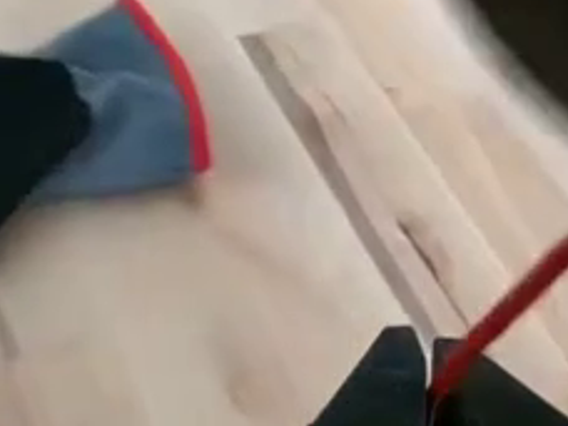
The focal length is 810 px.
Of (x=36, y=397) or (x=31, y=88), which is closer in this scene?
(x=36, y=397)

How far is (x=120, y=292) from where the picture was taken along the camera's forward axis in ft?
0.849

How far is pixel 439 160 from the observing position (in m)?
0.308

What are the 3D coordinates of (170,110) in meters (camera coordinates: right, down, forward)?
(-0.037, -0.034, 0.274)

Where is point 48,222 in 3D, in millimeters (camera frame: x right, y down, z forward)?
(-76, 3, 269)

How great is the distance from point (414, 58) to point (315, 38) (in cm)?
4.3

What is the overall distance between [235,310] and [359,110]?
101mm

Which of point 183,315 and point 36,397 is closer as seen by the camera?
point 36,397

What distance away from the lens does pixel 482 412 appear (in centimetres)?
7.9

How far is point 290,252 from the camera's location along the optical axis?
0.904ft

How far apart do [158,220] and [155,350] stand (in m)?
0.047

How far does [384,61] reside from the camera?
1.093ft

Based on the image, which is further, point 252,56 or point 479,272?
point 252,56

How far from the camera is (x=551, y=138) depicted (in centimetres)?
32.3

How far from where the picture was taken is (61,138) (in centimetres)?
26.8

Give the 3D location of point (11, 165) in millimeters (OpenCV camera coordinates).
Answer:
(-85, -15, 261)

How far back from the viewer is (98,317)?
0.830 feet

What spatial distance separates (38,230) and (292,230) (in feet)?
0.273

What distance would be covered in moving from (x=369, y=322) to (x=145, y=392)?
75mm

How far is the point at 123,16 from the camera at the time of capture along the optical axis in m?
0.291

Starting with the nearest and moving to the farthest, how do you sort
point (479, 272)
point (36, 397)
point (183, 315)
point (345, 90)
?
point (36, 397)
point (183, 315)
point (479, 272)
point (345, 90)

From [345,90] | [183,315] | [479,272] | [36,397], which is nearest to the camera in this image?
[36,397]

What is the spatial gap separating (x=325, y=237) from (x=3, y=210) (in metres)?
0.104
